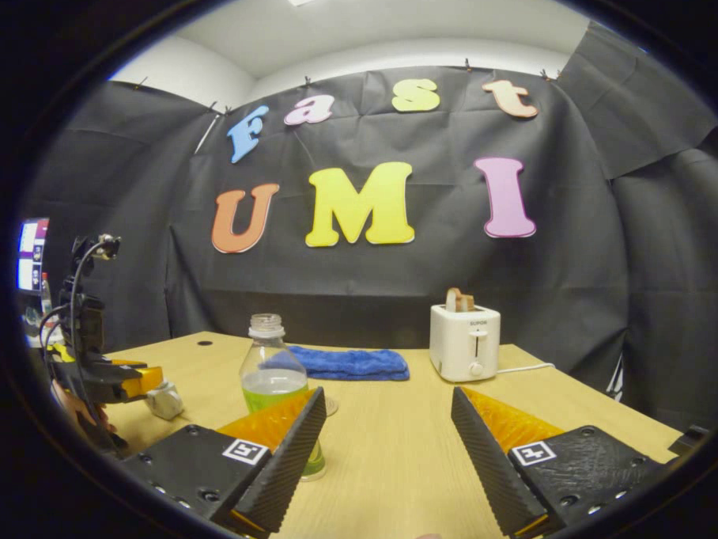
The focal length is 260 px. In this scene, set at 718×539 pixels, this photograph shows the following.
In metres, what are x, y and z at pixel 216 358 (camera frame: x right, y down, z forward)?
(-0.423, 0.278, 0.604)

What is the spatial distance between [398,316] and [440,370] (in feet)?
0.823

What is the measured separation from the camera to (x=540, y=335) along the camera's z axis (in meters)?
0.573

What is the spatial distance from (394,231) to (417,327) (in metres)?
0.325

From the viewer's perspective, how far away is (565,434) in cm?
5.0

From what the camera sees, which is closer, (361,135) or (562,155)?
(562,155)

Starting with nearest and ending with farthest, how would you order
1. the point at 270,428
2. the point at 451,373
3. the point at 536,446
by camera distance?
1. the point at 536,446
2. the point at 270,428
3. the point at 451,373

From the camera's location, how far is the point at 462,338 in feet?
1.446

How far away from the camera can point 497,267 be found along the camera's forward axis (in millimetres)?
627

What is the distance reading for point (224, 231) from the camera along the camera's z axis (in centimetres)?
94.4

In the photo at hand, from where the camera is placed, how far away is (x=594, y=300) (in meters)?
0.494

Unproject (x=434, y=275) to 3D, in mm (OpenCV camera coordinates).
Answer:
(210, 19, 682)

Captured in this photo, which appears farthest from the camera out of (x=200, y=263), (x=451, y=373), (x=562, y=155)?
(x=200, y=263)

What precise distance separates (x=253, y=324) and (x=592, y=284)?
82.6cm

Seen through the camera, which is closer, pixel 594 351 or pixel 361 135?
pixel 594 351

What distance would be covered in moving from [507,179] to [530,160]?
14.8 cm

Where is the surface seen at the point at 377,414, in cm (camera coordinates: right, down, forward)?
(2.3, 27.2, 35.6)

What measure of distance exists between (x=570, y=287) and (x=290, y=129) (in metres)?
1.281

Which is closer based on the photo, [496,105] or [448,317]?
[448,317]

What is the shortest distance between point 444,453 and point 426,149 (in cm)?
91.1

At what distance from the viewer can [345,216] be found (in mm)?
786

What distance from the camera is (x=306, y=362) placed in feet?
1.810

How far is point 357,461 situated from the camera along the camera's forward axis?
0.741 ft
